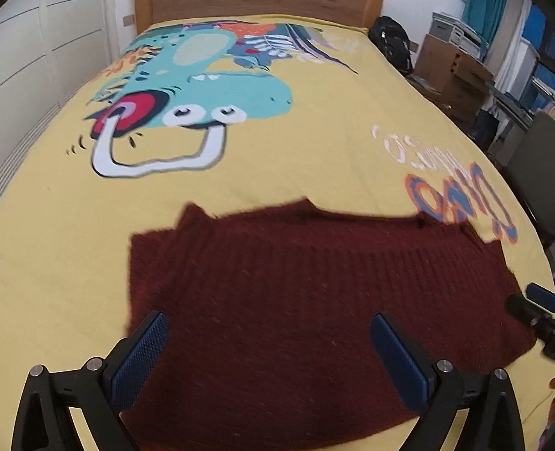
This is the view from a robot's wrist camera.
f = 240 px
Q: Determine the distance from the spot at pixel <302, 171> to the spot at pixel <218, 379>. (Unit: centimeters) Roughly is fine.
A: Somewhere around 27 cm.
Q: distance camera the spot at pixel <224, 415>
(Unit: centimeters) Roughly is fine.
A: 13 cm from the camera.
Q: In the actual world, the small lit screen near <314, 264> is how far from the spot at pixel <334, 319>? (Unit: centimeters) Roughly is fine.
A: I don't see the small lit screen anywhere in the frame.
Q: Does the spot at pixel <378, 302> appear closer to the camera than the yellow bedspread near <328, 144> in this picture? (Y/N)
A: Y.
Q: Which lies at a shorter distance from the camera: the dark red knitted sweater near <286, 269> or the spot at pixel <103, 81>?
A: The dark red knitted sweater near <286, 269> is closer to the camera.
